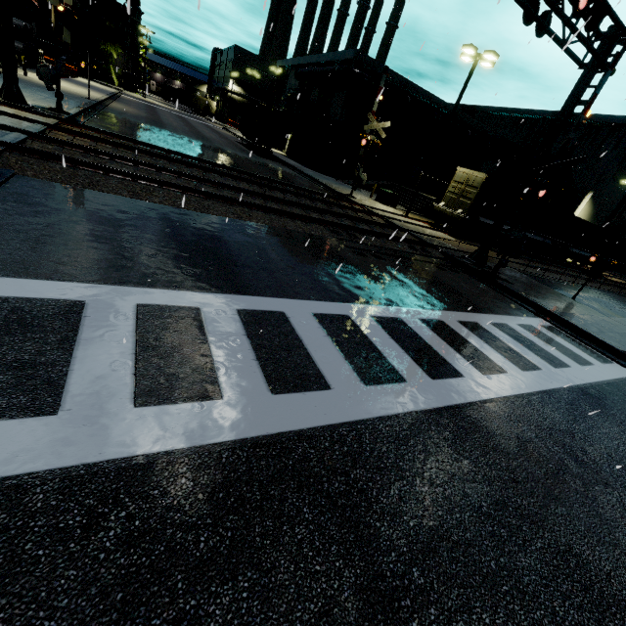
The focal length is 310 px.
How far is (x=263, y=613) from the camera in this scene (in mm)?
1993

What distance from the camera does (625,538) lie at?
137 inches

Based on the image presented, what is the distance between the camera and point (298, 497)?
2.71m

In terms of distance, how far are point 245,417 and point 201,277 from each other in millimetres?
3151

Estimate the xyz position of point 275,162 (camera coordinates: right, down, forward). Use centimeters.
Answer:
(-357, -1423, 2966)

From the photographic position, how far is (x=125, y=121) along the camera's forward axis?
20.7m

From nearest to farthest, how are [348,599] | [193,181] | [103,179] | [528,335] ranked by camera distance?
[348,599]
[103,179]
[528,335]
[193,181]

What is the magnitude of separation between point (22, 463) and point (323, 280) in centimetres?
589

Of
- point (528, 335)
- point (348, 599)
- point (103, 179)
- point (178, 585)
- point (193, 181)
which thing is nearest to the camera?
point (178, 585)

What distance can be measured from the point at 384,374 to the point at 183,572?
3441 mm

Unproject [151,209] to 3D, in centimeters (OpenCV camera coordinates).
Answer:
(-400, -255, 774)

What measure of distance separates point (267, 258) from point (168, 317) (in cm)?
350

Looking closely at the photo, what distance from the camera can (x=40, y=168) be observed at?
7367 mm

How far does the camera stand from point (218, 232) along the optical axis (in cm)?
789

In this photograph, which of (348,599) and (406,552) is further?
(406,552)

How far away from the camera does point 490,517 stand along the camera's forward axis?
3.15m

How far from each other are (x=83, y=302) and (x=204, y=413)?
2.33 m

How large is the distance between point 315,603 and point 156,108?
56345 millimetres

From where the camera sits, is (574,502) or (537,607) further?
(574,502)

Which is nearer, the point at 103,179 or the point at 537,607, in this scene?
the point at 537,607

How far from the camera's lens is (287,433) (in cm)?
325

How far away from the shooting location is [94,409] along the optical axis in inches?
111

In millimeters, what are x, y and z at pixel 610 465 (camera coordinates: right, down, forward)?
(4386, 2240, 4609)
